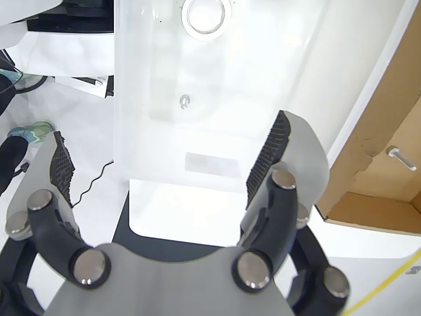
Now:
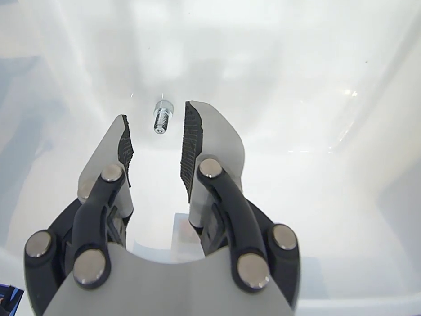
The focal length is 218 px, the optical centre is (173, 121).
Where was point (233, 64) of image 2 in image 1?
[222, 80]
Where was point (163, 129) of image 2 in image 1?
[185, 107]
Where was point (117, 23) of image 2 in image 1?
[174, 53]
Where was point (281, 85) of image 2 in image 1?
[244, 94]
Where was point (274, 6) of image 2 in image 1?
[241, 57]
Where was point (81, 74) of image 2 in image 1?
[147, 75]
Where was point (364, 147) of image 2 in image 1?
hidden
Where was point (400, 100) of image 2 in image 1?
[302, 109]
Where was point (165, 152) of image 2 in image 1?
[177, 130]
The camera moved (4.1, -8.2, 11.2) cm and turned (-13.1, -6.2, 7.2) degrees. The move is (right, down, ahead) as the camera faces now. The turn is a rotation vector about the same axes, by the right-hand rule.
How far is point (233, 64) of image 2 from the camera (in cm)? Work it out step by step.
In image 1: (222, 80)
Lens distortion: small
Without the rotation = (222, 80) rotated by (13.1, 6.2, -7.2) degrees = (243, 15)
Shift in y = 15 - 64 = -49 px
Pixels from centre = 15 - 121 = -106 px
Depth = (focal length * move down - pixels from centre * move ahead) / shift = (218 * (-8.2) - (-106) * 11.2) / (-49) = (-1787.6 - (-1187.2)) / (-49) = -600.4 / (-49) = 12.3 cm
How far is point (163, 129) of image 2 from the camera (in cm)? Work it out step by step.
In image 1: (185, 107)
Lens distortion: small
Without the rotation = (185, 107) rotated by (13.1, 6.2, -7.2) degrees = (205, 52)
Shift in y = 52 - 129 = -77 px
Pixels from centre = 52 - 121 = -69 px
Depth = (focal length * move down - pixels from centre * move ahead) / shift = (218 * (-8.2) - (-69) * 11.2) / (-77) = (-1787.6 - (-772.8)) / (-77) = -1014.8 / (-77) = 13.2 cm
